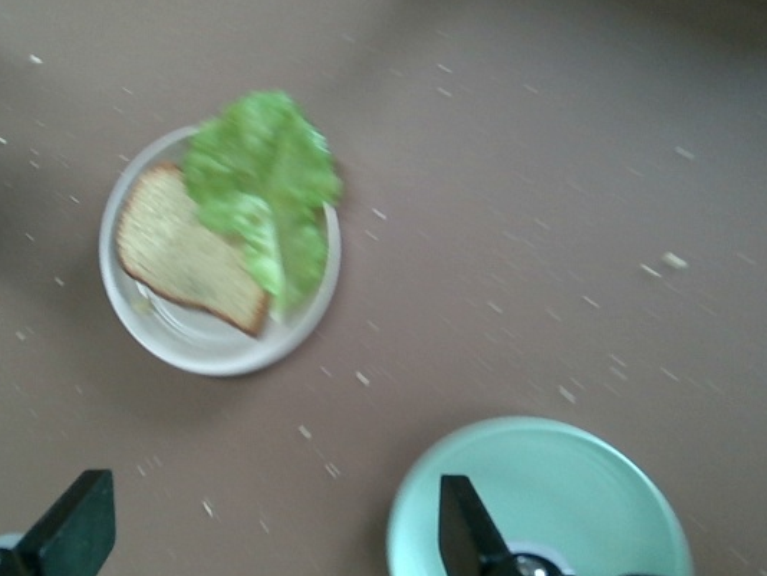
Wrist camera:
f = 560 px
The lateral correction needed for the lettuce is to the left.
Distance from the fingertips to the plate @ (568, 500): 32 cm.
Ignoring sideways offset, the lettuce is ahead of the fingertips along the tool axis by 27 cm.
